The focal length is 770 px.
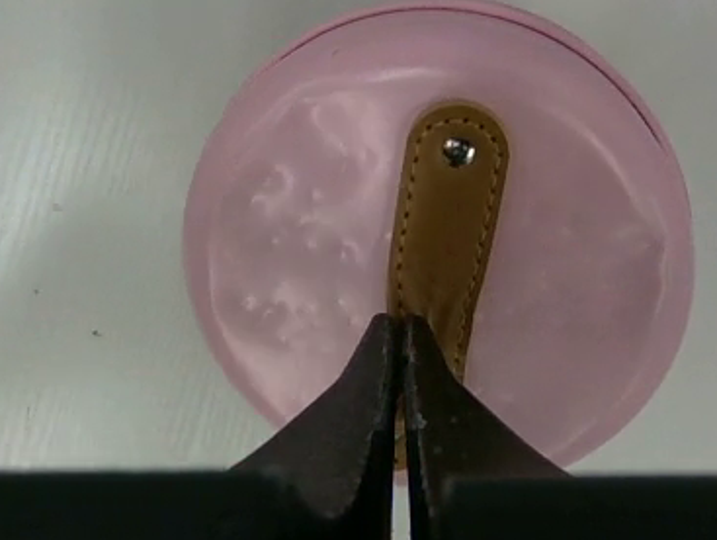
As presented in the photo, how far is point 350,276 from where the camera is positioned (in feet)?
0.508

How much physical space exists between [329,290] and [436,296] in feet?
0.071

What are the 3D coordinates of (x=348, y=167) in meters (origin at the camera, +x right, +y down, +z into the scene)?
(-0.002, -0.020, 0.150)

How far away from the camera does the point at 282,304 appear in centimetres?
15.7

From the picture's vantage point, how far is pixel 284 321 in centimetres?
15.8

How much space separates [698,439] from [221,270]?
272 millimetres

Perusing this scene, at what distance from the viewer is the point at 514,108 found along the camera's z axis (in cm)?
14.6

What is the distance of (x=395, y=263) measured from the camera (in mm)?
152

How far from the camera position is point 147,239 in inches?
12.52

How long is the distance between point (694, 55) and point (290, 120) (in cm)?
23.4

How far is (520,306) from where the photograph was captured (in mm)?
158

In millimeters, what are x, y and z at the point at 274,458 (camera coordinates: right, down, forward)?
(-9, 20, 85)

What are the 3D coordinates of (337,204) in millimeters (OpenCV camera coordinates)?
(-4, -13, 152)

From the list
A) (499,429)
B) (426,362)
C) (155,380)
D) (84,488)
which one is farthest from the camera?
(155,380)

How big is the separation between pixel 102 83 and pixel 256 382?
19.2 centimetres

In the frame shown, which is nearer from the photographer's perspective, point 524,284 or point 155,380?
point 524,284

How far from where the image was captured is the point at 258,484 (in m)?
0.037

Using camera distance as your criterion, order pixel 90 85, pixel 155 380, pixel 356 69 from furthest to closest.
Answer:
pixel 155 380, pixel 90 85, pixel 356 69

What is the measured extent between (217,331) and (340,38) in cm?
6.4

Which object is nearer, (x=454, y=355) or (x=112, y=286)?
(x=454, y=355)

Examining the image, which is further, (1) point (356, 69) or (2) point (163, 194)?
(2) point (163, 194)

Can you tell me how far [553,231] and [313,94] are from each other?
0.182ft

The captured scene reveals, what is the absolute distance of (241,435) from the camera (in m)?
0.334
